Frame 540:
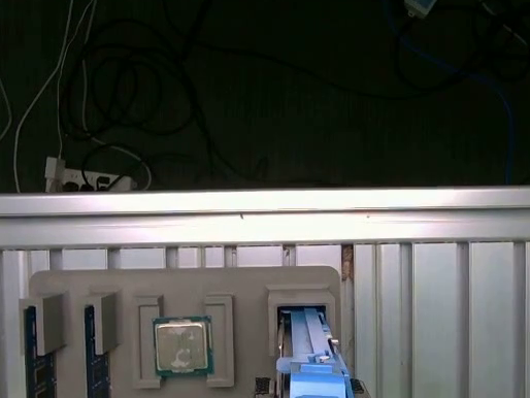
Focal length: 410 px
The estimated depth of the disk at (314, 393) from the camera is 13cm.
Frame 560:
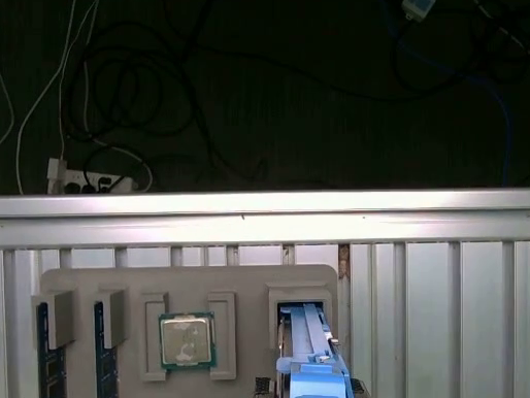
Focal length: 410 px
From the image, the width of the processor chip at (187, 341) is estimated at 4cm.
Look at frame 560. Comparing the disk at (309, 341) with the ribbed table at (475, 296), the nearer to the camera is the disk.
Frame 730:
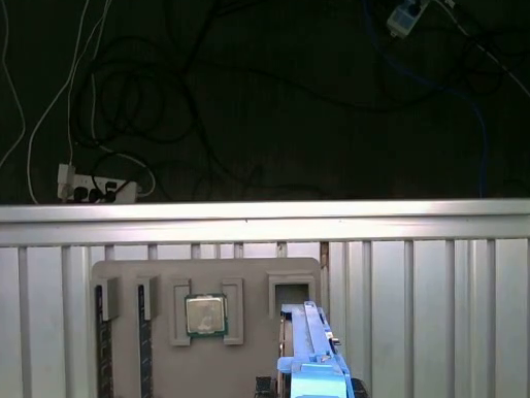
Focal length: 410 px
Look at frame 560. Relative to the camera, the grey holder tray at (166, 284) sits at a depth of 28cm.
